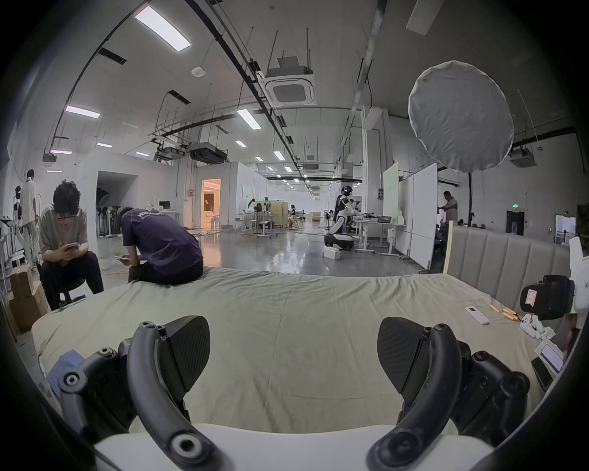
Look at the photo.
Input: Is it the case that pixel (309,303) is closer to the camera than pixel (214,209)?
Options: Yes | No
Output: Yes
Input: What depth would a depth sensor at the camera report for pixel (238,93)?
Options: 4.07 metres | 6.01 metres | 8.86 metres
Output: 4.07 metres
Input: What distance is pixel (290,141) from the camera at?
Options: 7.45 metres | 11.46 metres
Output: 7.45 metres
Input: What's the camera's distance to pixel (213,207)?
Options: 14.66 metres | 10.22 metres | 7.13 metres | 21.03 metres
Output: 7.13 metres
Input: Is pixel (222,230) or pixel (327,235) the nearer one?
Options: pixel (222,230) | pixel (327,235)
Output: pixel (327,235)
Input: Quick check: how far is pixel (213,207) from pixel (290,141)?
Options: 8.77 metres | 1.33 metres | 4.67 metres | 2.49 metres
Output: 4.67 metres
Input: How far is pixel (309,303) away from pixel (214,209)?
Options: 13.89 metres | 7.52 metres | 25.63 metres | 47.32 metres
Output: 7.52 metres
